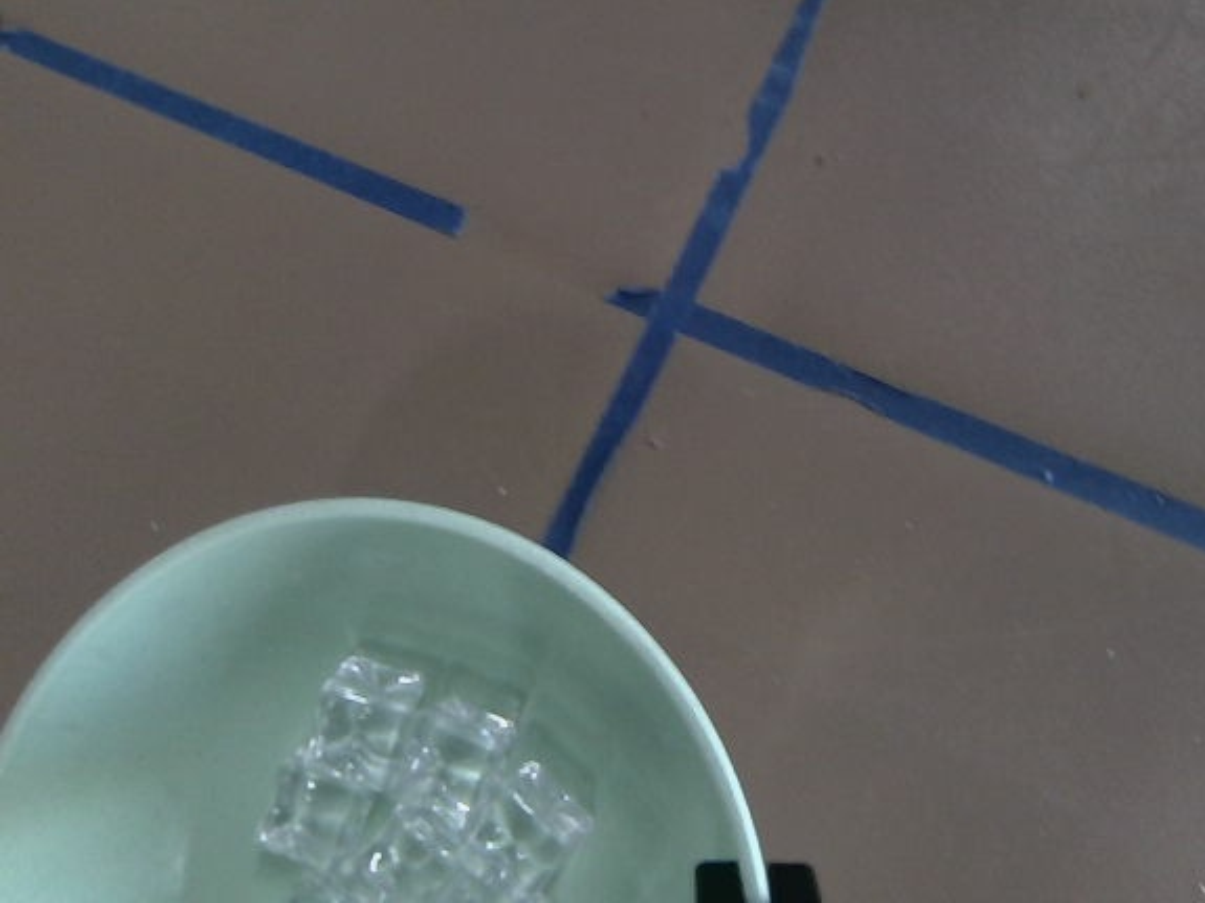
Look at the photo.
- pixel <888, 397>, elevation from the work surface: 0.0 centimeters
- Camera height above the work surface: 27.2 centimeters
